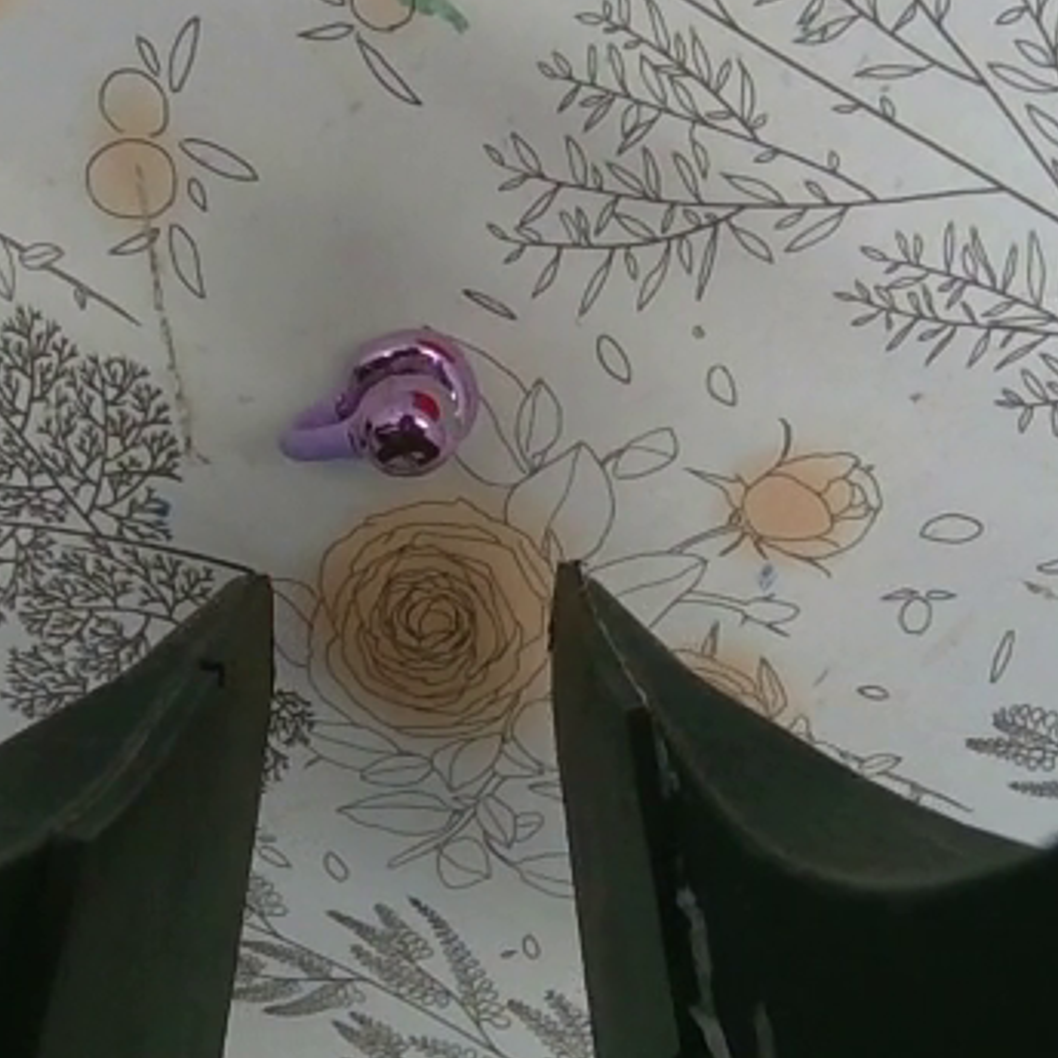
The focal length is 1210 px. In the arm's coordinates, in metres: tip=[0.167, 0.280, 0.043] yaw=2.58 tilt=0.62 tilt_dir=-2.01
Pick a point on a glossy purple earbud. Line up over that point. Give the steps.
Glossy purple earbud: at (404, 413)
Where the gripper would land: (432, 530)
Offset right in the picture ≈ -0.001 m
Offset up in the picture ≈ 0.023 m
Picture right, in the arm's axes = (cos(yaw), sin(yaw)) = (cos(2.58), sin(2.58)) = (-0.846, 0.533)
Picture up, in the arm's axes = (-sin(yaw), cos(yaw)) = (-0.533, -0.846)
Move = offset right × picture right + offset up × picture up = -0.001 × (-0.846, 0.533) + 0.023 × (-0.533, -0.846) = (-0.011, -0.020) m
Goal = tip + move = (0.167, 0.280) + (-0.011, -0.020) = (0.156, 0.260) m
Distance to move = √((-0.011)² + (-0.020)²) = 0.023 m
Lined up already (within 0.02 m)? 0.023 ≥ 0.02, so no
